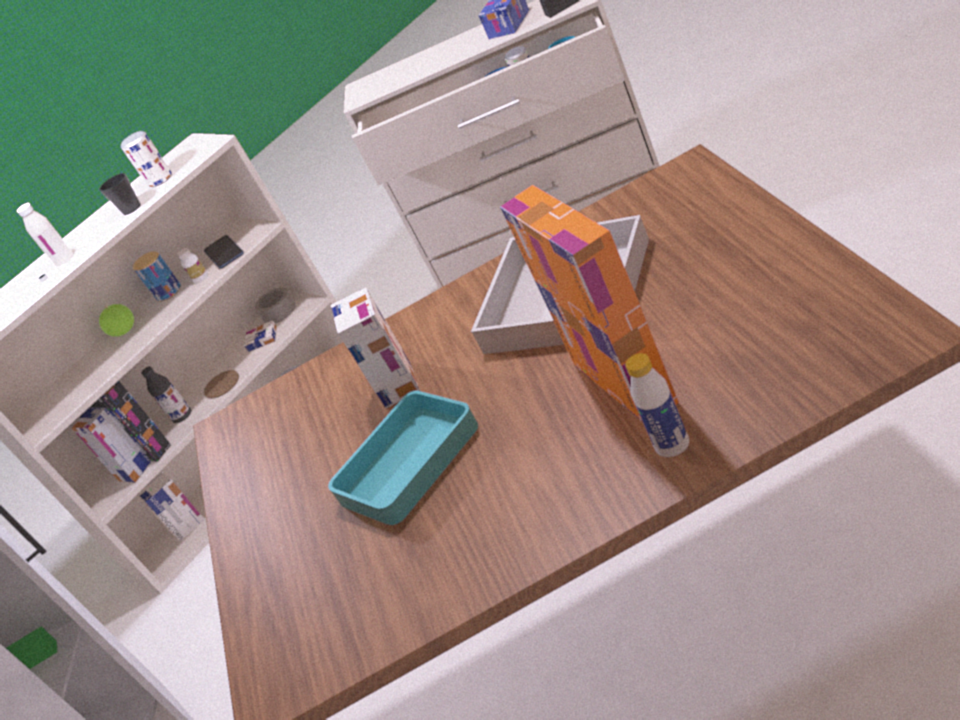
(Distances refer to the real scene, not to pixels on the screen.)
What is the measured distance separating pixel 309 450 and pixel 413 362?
0.226 metres

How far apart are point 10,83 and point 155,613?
226.4 centimetres

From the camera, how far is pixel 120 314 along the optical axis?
2.621 metres

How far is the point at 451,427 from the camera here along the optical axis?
1.613m

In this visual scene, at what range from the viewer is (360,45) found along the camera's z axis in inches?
197.17

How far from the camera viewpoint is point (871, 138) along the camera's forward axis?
2.951 meters

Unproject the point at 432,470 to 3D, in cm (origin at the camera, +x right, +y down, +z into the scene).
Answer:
(-6.8, 15.8, 153.5)

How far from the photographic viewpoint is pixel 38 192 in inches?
160.08

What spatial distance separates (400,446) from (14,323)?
116.2 centimetres

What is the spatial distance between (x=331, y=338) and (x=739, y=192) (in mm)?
1611

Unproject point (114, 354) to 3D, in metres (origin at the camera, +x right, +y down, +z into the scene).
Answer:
(-0.889, -0.013, 2.606)

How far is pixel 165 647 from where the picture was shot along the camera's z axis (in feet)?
8.395

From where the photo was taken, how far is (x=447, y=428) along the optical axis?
5.300 feet

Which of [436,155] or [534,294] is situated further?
[436,155]

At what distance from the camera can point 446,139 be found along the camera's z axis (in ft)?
8.111

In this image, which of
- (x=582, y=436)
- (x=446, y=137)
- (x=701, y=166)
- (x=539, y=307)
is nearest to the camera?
(x=582, y=436)

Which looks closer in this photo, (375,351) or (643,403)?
(643,403)
